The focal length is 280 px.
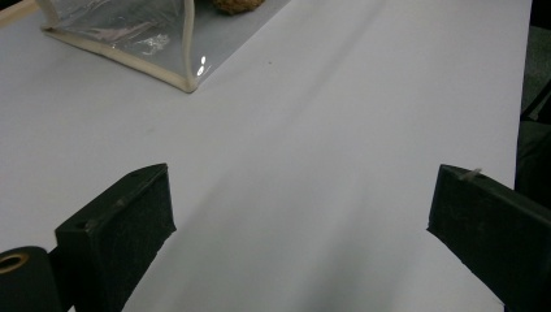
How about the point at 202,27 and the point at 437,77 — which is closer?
the point at 437,77

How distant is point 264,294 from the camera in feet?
0.513

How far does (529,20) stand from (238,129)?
344 mm

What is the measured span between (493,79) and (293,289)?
25.5cm

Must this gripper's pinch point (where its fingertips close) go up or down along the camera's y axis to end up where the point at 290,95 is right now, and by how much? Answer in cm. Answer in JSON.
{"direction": "up", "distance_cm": 6.0}

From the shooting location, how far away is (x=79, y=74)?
0.266 m

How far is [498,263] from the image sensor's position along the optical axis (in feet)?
0.225

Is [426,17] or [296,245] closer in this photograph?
[296,245]

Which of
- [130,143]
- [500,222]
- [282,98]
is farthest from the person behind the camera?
[282,98]

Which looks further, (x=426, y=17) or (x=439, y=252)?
(x=426, y=17)

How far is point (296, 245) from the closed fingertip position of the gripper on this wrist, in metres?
0.075

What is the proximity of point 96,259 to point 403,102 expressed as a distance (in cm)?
24.3

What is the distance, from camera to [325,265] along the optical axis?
16.5 cm

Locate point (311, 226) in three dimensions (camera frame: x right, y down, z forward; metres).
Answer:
(0.023, 0.045, 0.179)

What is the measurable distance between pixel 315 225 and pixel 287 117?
0.093m

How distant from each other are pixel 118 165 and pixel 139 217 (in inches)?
6.16

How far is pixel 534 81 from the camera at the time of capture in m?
1.201

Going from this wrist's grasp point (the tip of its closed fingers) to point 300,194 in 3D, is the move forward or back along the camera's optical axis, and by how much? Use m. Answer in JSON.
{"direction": "forward", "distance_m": 0.078}

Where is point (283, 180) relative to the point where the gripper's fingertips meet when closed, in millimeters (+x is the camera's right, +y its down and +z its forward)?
(-4, 9, 85)

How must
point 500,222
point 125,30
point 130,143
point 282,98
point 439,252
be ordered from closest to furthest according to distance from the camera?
point 500,222, point 439,252, point 130,143, point 282,98, point 125,30

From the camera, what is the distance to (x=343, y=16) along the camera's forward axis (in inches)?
12.53

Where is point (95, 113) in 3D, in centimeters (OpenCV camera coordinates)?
(-15.2, -3.6, 23.7)

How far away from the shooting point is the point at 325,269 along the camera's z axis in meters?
0.163

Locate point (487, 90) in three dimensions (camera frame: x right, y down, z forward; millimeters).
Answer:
(187, -58, 247)

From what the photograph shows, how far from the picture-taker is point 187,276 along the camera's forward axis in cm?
16.2

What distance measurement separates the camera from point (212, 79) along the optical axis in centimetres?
26.0

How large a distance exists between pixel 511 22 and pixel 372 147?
9.70 inches
